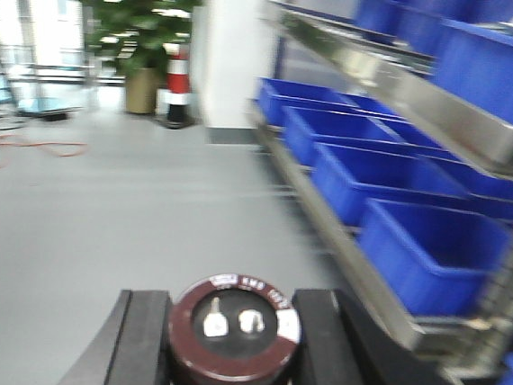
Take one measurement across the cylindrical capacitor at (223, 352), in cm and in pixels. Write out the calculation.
Real span ≈ 2.9 cm
Endpoints: (173, 352), (294, 352)
Span in the image = 294 − 173 = 121 px
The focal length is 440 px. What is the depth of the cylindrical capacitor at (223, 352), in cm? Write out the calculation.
Distance from the camera = focal length × real span ÷ span in the image = 440 × 2.9 ÷ 121 = 10.5 cm
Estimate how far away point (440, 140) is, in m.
1.045
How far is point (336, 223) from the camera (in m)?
1.535
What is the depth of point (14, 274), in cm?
161.2
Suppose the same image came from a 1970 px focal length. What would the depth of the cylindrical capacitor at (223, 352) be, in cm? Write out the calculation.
Distance from the camera = focal length × real span ÷ span in the image = 1970 × 2.9 ÷ 121 = 47.2 cm
